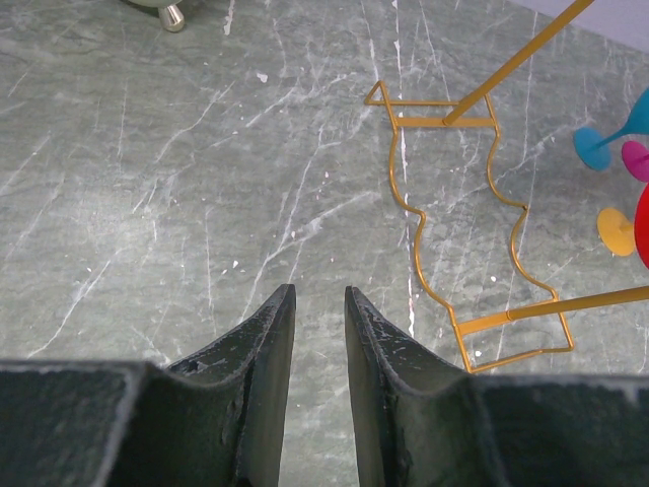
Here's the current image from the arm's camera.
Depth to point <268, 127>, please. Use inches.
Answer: 17 in
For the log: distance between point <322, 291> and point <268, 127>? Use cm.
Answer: 19 cm
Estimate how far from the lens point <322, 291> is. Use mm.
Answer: 405 mm
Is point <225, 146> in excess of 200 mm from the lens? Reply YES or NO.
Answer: YES
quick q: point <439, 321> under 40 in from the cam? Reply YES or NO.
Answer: YES
